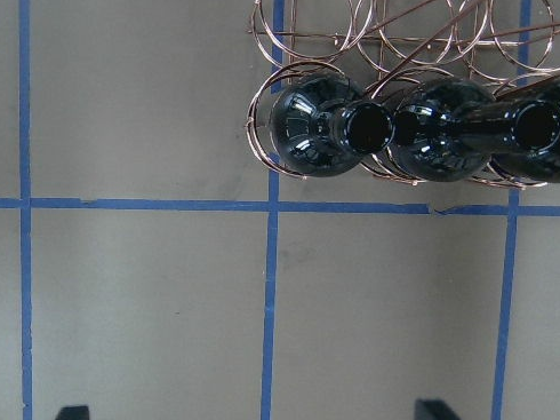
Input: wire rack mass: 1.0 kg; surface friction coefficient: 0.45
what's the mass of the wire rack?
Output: 1.0 kg
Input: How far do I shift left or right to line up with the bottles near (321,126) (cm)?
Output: right 5.6 centimetres
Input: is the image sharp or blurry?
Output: it's mostly sharp, with the things at the bottom edge out of focus.
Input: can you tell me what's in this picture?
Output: a copper-coloured wire rack holding dark glass bottles sits on a grey surface marked with a grid of blue lines, seen from above.
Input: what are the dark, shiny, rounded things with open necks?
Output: glass bottles
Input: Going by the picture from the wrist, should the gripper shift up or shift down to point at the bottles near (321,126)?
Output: up
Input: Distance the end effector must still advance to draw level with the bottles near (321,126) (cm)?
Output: 17.0 centimetres
